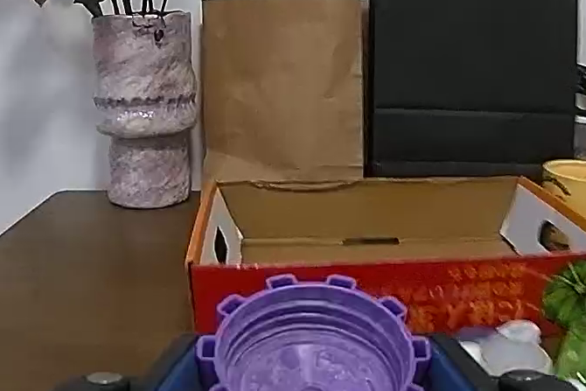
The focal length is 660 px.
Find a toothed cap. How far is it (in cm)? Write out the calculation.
Position in the image: (317, 373)
Endpoints: (205, 376), (422, 376)
Size in pixels = 422 − 205 = 217 px
Real size ≈ 4.6 cm
Distance from the camera = focal length × real size / size in pixels = 660 × 4.6 / 217 = 14.0 cm
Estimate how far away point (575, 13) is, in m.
0.732
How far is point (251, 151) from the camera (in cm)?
82.5
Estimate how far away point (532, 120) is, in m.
0.764
